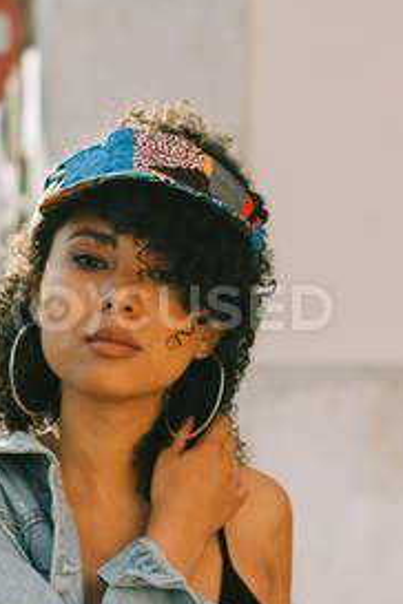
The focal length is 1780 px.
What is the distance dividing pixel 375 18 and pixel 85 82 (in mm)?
1137

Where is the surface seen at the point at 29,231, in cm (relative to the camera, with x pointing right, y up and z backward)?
(-22, 9, -231)

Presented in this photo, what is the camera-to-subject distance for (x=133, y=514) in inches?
87.4

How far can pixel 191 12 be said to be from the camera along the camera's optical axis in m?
6.69

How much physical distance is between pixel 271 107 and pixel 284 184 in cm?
29

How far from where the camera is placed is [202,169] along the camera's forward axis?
2.22 m

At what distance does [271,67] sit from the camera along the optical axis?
664 centimetres

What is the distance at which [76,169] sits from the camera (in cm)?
220

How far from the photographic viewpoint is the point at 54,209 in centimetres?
224

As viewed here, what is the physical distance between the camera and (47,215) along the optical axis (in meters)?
2.26

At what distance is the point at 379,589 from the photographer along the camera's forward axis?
22.1 feet

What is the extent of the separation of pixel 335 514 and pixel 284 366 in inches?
22.8

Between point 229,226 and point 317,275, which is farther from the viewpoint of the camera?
point 317,275

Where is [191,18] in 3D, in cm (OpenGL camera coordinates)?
(-4, 107, -669)

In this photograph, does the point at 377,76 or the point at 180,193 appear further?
the point at 377,76

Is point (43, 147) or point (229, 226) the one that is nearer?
point (229, 226)

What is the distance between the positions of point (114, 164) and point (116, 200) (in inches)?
1.7

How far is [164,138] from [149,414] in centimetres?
35

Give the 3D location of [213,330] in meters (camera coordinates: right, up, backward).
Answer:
(0.02, -0.04, -2.29)

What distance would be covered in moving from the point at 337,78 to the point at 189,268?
4.49m

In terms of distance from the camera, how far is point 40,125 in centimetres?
770
